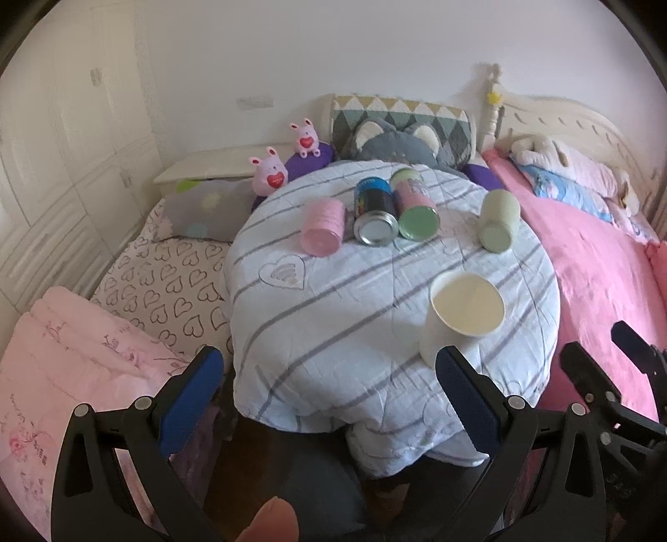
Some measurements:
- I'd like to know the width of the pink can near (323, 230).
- Approximately 5.5 centimetres.
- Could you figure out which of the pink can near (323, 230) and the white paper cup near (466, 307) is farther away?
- The pink can.
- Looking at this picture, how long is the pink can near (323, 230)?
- Approximately 8.6 centimetres.
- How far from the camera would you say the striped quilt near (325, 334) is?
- Approximately 27.6 centimetres.
